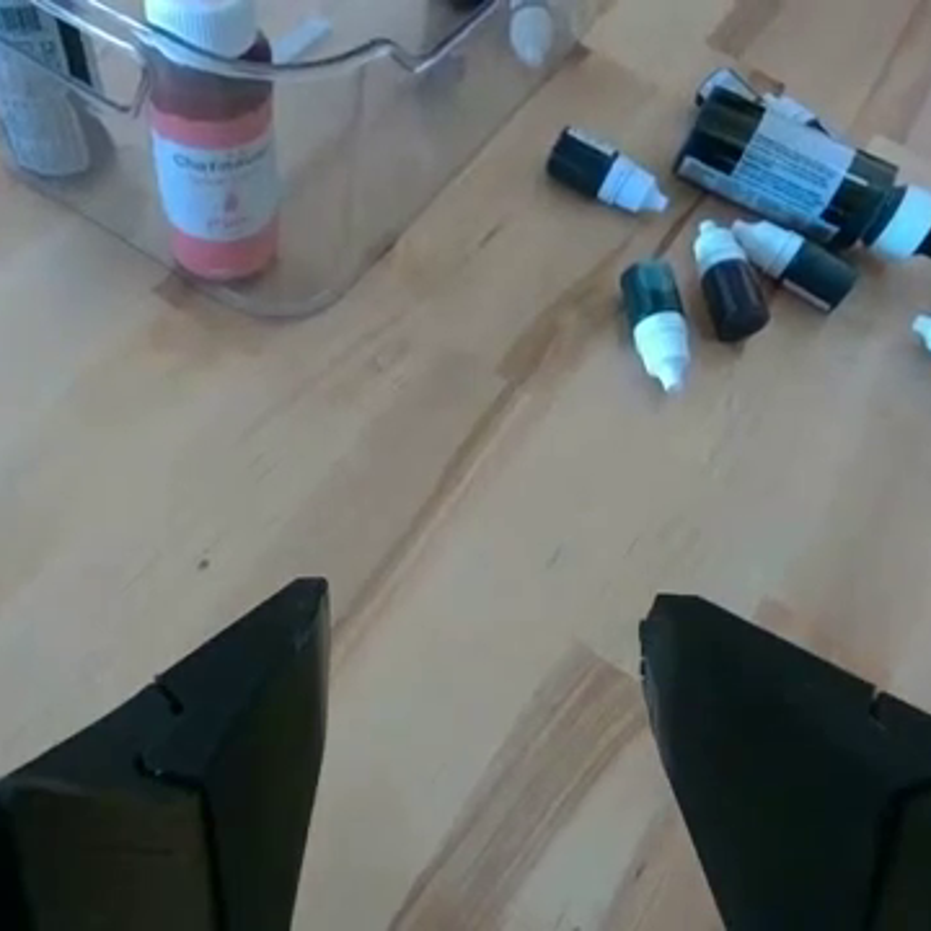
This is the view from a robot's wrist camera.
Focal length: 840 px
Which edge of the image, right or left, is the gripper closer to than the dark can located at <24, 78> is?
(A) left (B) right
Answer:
B
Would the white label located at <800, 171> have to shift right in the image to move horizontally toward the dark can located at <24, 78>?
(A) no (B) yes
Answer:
A
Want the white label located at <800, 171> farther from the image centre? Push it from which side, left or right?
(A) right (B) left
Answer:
B
